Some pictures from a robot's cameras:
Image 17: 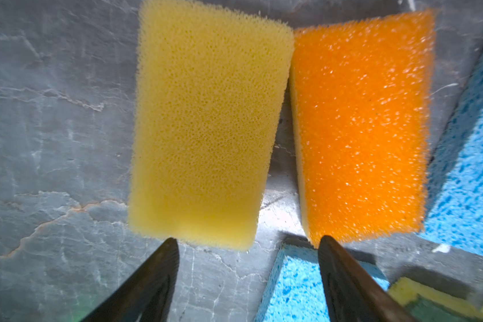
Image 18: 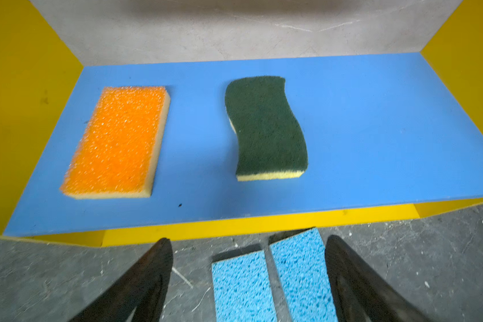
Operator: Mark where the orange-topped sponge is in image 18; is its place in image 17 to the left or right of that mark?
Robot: Right
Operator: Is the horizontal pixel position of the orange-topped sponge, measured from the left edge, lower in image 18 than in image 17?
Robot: Yes
